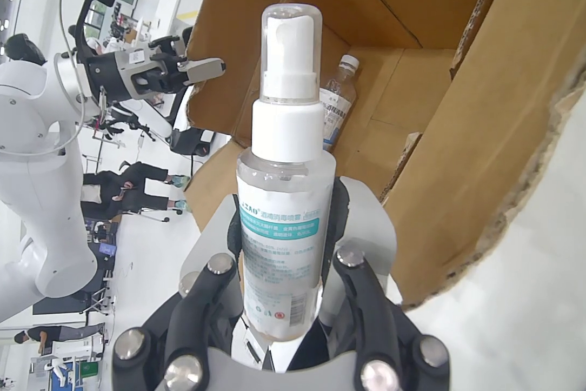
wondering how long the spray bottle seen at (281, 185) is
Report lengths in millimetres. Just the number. 139
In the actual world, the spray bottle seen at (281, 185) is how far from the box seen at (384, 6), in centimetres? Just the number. 31.8
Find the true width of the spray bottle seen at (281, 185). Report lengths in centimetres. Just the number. 3.8
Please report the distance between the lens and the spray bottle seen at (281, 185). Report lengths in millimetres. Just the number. 93
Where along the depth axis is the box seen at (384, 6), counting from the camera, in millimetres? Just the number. 291
